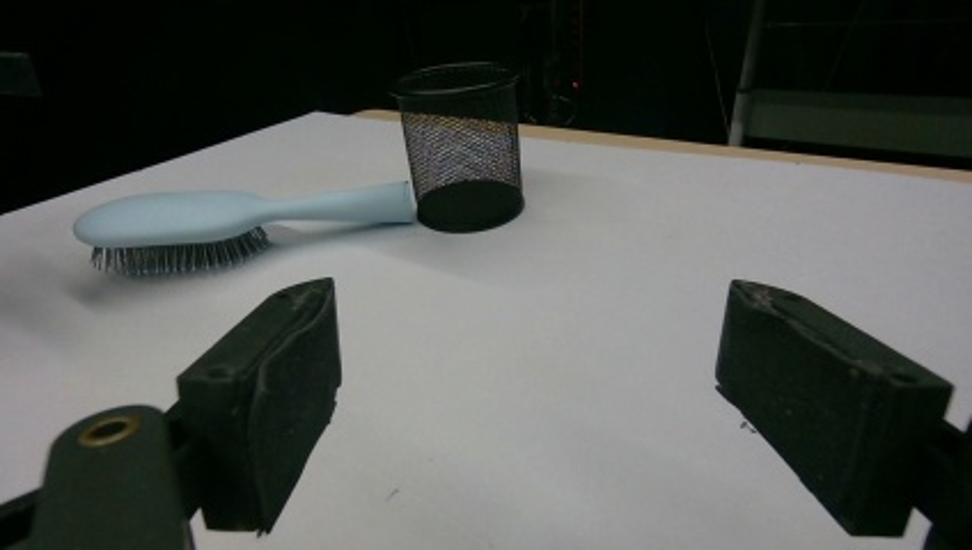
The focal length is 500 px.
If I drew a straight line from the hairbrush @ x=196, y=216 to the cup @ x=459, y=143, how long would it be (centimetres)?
17.9 centimetres

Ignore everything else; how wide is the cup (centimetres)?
7.7 centimetres

